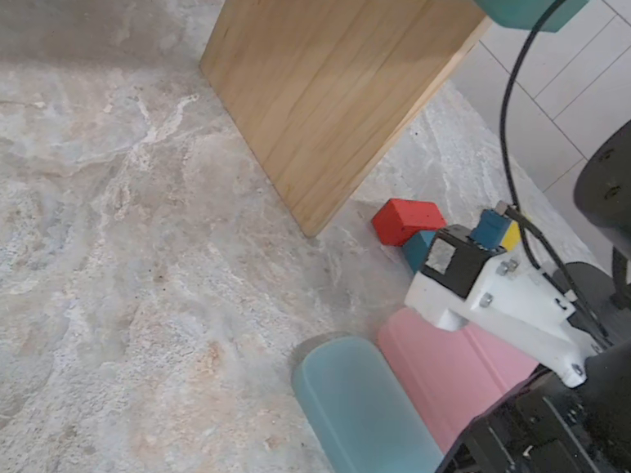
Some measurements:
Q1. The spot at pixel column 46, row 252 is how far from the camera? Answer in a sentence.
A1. The depth is 0.311 m.

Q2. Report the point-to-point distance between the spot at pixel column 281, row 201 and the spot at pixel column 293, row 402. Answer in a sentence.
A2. That's roughly 0.167 m.

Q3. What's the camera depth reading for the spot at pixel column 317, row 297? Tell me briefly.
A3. 0.417 m.

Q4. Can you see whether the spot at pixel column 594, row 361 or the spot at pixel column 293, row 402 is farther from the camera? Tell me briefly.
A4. Farther: the spot at pixel column 293, row 402

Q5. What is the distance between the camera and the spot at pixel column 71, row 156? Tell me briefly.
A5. Approximately 0.363 m.

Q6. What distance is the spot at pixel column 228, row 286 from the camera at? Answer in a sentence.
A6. It's roughly 0.374 m from the lens.

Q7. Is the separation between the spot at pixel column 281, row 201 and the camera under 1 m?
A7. yes

